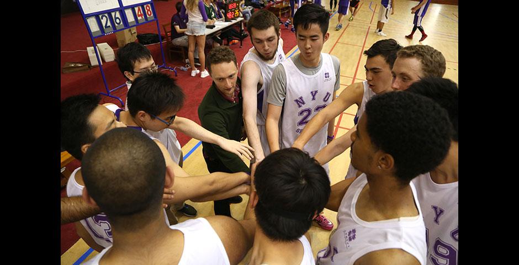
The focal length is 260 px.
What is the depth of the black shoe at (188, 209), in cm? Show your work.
Edges: (179, 207), (196, 216)
True size parallel to the image plane ≈ 22.4 cm
Apparent size = sqrt((196 - 179)^2 + (216 - 207)^2) = 19 px
Depth = focal length * true size / apparent size = 260 * 22.4 / 19 = 306.5 cm
